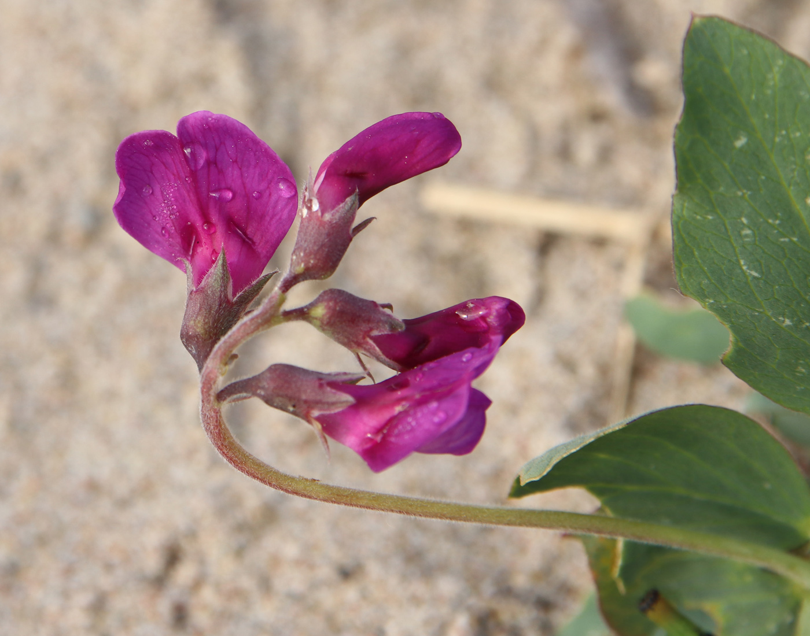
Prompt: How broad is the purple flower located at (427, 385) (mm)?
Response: 15mm

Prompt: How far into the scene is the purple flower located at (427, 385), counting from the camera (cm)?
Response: Around 13.0cm.

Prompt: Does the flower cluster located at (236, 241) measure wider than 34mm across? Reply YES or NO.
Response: YES

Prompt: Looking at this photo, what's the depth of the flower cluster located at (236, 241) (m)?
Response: Depth: 0.140m.

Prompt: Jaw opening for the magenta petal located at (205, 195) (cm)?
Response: roughly 2.0cm

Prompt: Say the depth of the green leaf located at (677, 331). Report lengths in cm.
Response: Close to 21.7cm.

